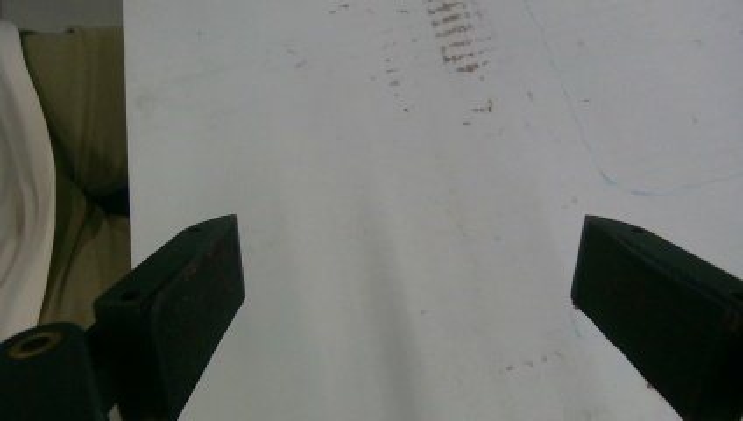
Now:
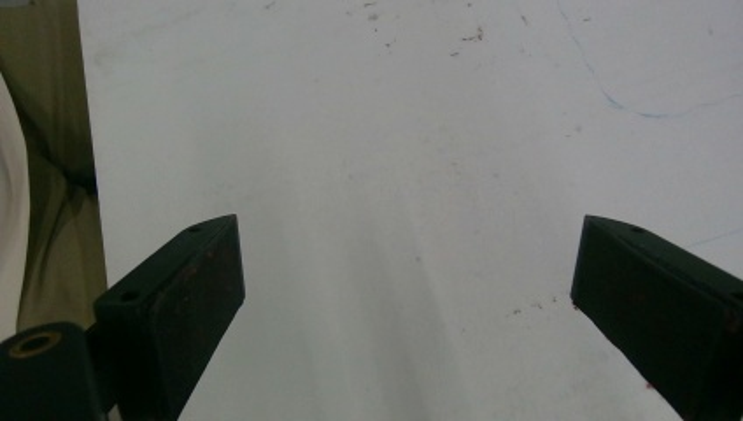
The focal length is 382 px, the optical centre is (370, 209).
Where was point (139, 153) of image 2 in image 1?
[171, 192]
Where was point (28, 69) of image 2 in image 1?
[65, 95]
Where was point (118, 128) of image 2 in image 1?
[153, 168]
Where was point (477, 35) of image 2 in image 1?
[487, 107]
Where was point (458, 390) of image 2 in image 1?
out of view
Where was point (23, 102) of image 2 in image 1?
[56, 125]
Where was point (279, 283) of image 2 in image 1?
[293, 325]
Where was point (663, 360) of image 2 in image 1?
on the gripper
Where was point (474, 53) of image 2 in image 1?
[483, 123]
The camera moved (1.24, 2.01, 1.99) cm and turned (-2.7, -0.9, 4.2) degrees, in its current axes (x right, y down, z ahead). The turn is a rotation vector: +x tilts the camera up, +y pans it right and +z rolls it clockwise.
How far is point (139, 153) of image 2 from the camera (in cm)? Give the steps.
In image 1: (171, 192)
Lens distortion: small
Corrected for the turn = (171, 192) rotated by (2.7, 0.9, -4.2) degrees = (177, 188)
Shift in x = 177 - 139 = 38 px
Pixels from centre = 177 - 370 = -193 px
Depth = (focal length * move right - pixels from centre * move ahead) / shift = (382 * 1.24 - (-193) * 1.99) / 38 = (473.68 - (-384.07)) / 38 = 857.75 / 38 = 22.6 cm
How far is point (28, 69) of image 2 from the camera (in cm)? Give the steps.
In image 1: (65, 95)
Lens distortion: small
Corrected for the turn = (65, 95) rotated by (2.7, 0.9, -4.2) degrees = (62, 99)
Shift in x = 62 - 28 = 34 px
Pixels from centre = 62 - 370 = -308 px
Depth = (focal length * move right - pixels from centre * move ahead) / shift = (382 * 1.24 - (-308) * 1.99) / 34 = (473.68 - (-612.92)) / 34 = 1086.6 / 34 = 32.0 cm
